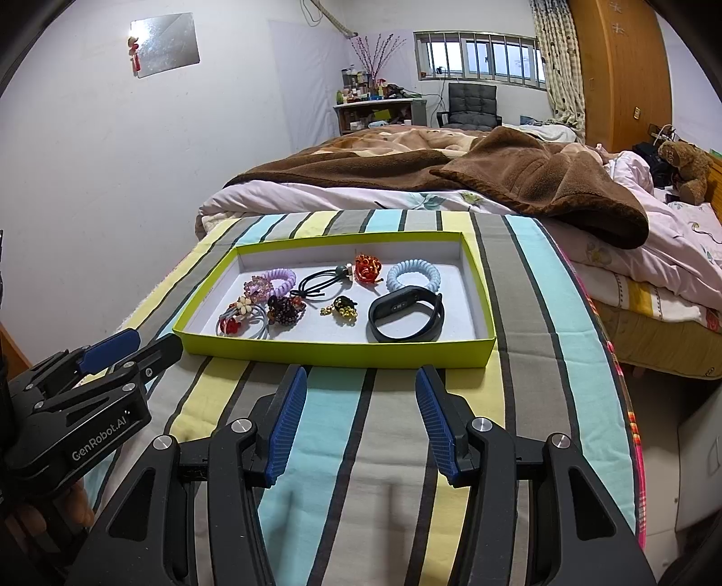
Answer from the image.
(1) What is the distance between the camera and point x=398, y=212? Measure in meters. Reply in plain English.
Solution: The distance between the lens and point x=398, y=212 is 0.405 m.
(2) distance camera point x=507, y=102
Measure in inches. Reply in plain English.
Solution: Point x=507, y=102 has a depth from the camera of 66.5 in.
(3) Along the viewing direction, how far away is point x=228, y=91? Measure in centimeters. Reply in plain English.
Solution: The estimated depth of point x=228, y=91 from the camera is 111.0 cm.
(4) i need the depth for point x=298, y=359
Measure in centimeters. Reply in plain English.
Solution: Relative to the camera, point x=298, y=359 sits at a depth of 21.1 cm.
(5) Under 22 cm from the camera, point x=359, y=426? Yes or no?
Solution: yes
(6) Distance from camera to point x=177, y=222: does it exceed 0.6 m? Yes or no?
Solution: yes
